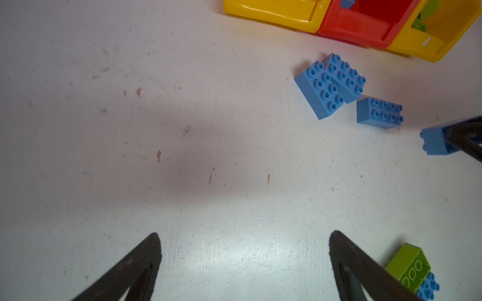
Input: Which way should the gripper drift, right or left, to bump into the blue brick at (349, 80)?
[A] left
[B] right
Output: [B] right
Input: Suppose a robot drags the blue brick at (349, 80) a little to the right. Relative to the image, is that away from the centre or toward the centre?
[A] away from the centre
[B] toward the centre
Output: [A] away from the centre
